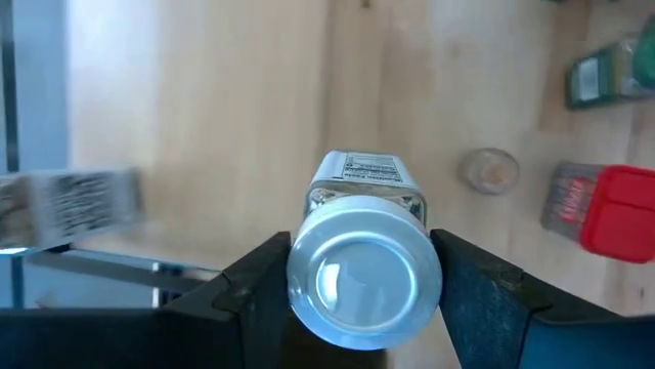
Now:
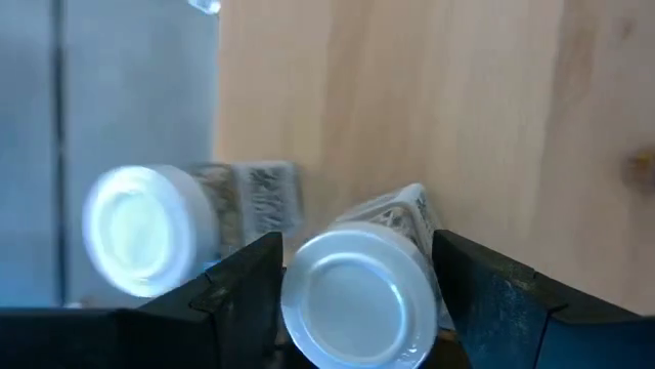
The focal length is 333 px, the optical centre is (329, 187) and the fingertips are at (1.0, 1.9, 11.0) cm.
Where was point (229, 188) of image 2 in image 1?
[18, 193]
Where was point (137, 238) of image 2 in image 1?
out of view
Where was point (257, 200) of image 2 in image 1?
[61, 202]
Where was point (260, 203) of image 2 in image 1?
[65, 204]
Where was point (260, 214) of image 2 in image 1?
[64, 214]
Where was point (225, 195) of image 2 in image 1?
[12, 199]
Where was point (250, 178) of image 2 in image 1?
[52, 184]
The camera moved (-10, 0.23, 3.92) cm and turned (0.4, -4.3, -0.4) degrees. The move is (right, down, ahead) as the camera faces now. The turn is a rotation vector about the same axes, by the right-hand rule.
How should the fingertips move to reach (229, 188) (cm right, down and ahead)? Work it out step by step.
In image 1: (18, 193)
Lens distortion: small
Corrected for the turn = (18, 193) rotated by (-0.4, 4.3, 0.4) degrees = (62, 193)
Disparity in x = 62 - 229 = -167 px
Pixels from centre = 62 - 329 = -267 px
Depth = (focal length × move right - pixels from centre × move ahead) / disparity = (333 × (-10) - (-267) × 3.92) / (-167) = (-3330 - (-1046.64)) / (-167) = -2283.36 / (-167) = 13.7 cm
Right of the camera = (x - centre x) × depth / focal length = (229 - 329) × 13.7 / 333 = -4.1 cm
Down from the camera = (y - centre y) × depth / focal length = (188 - 187) × 13.7 / 333 = 0.0 cm
From the fingertips = (right, down, depth) - fingertips = (-4.1, 0.0, 13.7) - (1.0, 1.9, 11.0) = (-5.1, -1.9, 2.7) cm
Between the fingers? no
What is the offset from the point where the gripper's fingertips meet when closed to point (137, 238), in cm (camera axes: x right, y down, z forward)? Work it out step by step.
In image 1: out of view, so can't triangulate
Depth ≈ 10.6 cm
Right of the camera = (x - centre x) × depth / focal length = (137 - 329) × 10.6 / 333 = -6.1 cm
Down from the camera = (y - centre y) × depth / focal length = (238 - 187) × 10.6 / 333 = 1.6 cm
From the fingertips = (right, down, depth) - fingertips = (-6.1, 1.6, 10.6) - (1.0, 1.9, 11.0) = (-7.1, -0.3, -0.4) cm
Between the fingers? no
